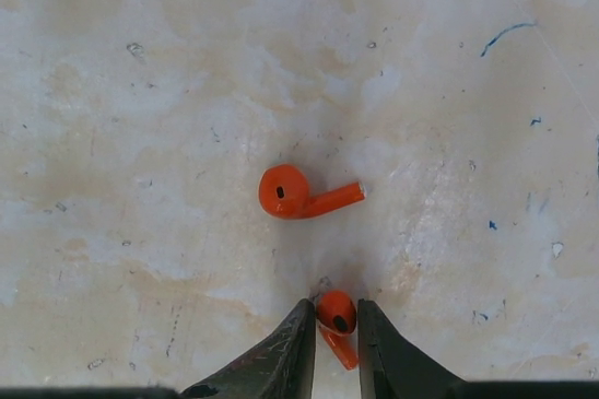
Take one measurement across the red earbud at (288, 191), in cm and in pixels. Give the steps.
Real span ≈ 2.6 cm
Edges: (259, 184), (342, 206)
Span in the image = √((342 - 259)² + (206 - 184)²) = 86 px
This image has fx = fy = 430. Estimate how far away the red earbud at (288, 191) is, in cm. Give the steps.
Distance from the camera = focal length × real span / span in the image = 430 × 2.6 / 86 = 13.0 cm
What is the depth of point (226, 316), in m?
0.150
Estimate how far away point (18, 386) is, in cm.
15.5
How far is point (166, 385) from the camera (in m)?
0.158
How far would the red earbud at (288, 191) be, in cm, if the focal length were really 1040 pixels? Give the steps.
Distance from the camera = focal length × real span / span in the image = 1040 × 2.6 / 86 = 31.4 cm
